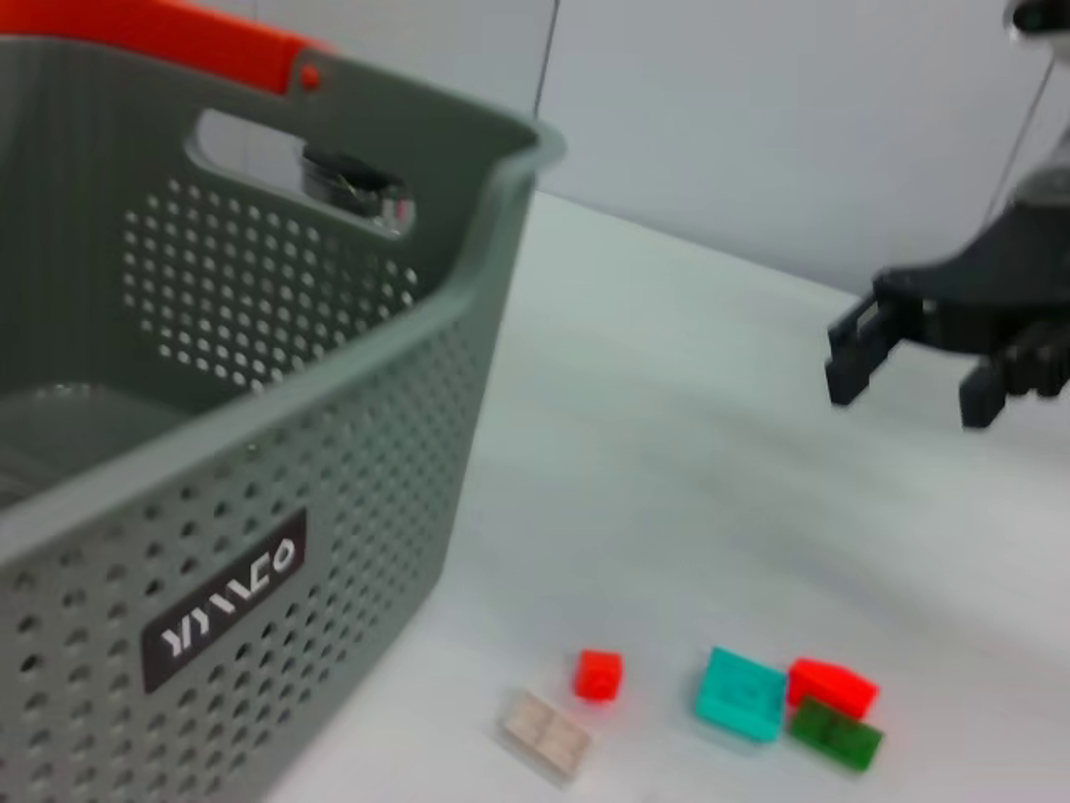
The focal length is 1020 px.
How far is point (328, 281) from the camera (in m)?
0.44
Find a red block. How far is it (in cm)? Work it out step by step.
Position in the image: (830, 685)
Edges: (789, 679), (874, 697)
Span in pixels = sqrt((874 - 789)^2 + (697 - 679)^2) = 87 px
Real span ≈ 3.3 cm
Distance = focal length * real span / span in pixels = 1020 * 3.3 / 87 = 38.7 cm
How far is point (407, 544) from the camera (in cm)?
35.8
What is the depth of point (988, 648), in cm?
46.9
